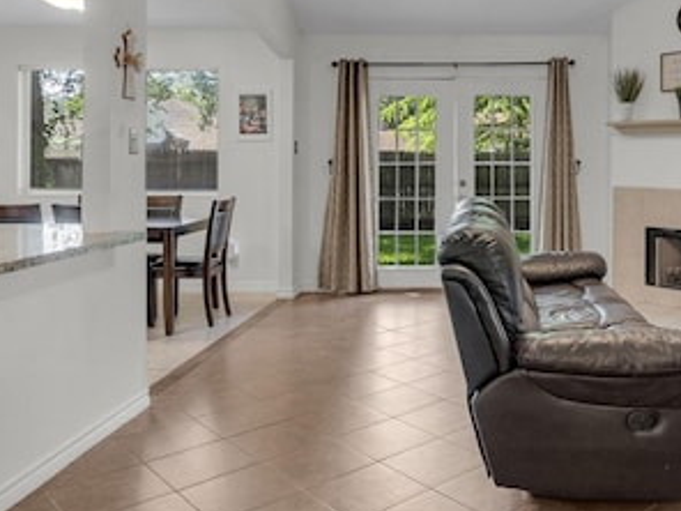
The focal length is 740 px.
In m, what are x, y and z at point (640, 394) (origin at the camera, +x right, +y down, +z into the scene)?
(0.95, 0.45, 2.25)

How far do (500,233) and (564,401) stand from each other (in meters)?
0.63

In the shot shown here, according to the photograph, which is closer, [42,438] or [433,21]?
[42,438]

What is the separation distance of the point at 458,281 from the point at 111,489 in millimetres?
1478

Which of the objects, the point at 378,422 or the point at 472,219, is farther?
the point at 378,422

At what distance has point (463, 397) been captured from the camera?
12.2ft

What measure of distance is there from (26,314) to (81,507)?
70 centimetres

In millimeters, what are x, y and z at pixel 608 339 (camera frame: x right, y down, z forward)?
(855, 273, 2276)

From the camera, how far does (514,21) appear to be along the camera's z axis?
6295 millimetres

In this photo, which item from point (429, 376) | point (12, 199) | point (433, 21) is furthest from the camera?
point (12, 199)

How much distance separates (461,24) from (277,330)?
3.14 meters

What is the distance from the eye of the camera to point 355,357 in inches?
182

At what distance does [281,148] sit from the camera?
22.1 feet

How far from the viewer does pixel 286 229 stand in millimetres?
6778

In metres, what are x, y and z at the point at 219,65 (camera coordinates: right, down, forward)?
(-1.06, -1.75, 7.01)

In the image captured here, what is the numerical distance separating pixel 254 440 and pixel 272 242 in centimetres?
386

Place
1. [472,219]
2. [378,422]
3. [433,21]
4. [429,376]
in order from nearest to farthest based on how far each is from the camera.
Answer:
[472,219] → [378,422] → [429,376] → [433,21]

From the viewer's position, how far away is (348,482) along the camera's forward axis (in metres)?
2.85

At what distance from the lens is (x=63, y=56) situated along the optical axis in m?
7.41

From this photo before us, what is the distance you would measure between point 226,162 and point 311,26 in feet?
4.81

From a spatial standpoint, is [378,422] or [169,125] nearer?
[378,422]

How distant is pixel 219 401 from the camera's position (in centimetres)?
389

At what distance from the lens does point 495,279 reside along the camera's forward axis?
2.42 metres
